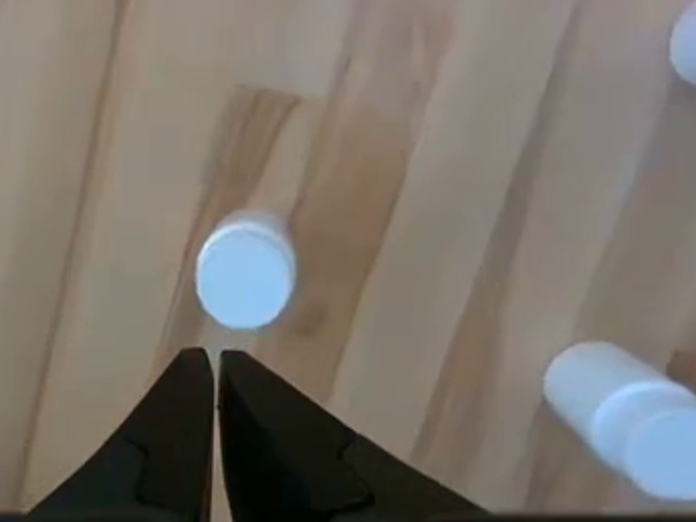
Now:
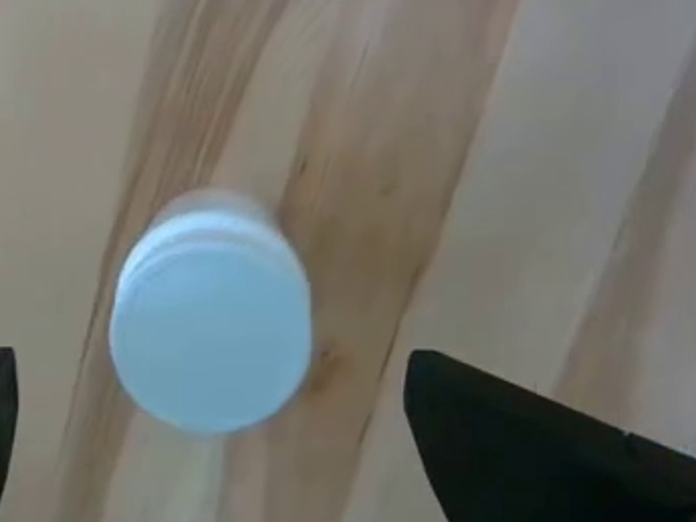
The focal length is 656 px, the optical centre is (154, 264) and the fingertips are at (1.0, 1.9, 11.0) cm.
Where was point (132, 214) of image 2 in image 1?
[203, 223]
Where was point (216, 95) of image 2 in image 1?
[253, 156]
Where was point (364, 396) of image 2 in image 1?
[338, 339]
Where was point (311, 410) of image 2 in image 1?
[304, 347]
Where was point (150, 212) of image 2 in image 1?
[214, 222]
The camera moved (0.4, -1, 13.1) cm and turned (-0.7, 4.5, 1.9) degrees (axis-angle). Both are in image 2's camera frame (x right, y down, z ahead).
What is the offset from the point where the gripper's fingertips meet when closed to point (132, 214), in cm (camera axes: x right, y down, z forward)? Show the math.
Match in image 1: (203, 223)
Lens distortion: small
Without the rotation = (203, 223) rotated by (0.7, -4.5, -1.9) degrees = (150, 214)
Disparity in x = 150 - 132 = 18 px
Pixels from centre = 150 - 154 = -4 px
Depth = (focal length × move right - pixels from centre × move ahead) / disparity = (656 × 0.4 - (-4) × 13.1) / 18 = (262.4 - (-52.4)) / 18 = 314.8 / 18 = 17.5 cm
Right of the camera = (x - centre x) × depth / focal length = (132 - 154) × 17.5 / 656 = -0.6 cm
Down from the camera = (y - centre y) × depth / focal length = (214 - 264) × 17.5 / 656 = -1.3 cm
Offset = (right, down, depth) - fingertips = (-0.6, -1.3, 17.5) - (1.0, 1.9, 11.0) = (-1.6, -3.2, 6.5) cm
If I closed now, would that point be between the fingertips? no
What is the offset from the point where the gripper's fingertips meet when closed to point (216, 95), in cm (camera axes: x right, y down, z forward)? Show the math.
Match in image 1: (253, 156)
Lens distortion: small
Without the rotation = (253, 156) rotated by (0.7, -4.5, -1.9) degrees = (197, 146)
Disparity in y = 146 - 95 = 51 px
Pixels from centre = 146 - 264 = -118 px
Depth = (focal length × move down - pixels from centre × move ahead) / disparity = (656 × (-1) - (-118) × 13.1) / 51 = (-656 - (-1545.8)) / 51 = 889.8 / 51 = 17.4 cm
Right of the camera = (x - centre x) × depth / focal length = (216 - 154) × 17.4 / 656 = 1.6 cm
Down from the camera = (y - centre y) × depth / focal length = (95 - 264) × 17.4 / 656 = -4.5 cm
Offset = (right, down, depth) - fingertips = (1.6, -4.5, 17.4) - (1.0, 1.9, 11.0) = (0.6, -6.4, 6.4) cm
If I closed now, would that point be between the fingertips? no
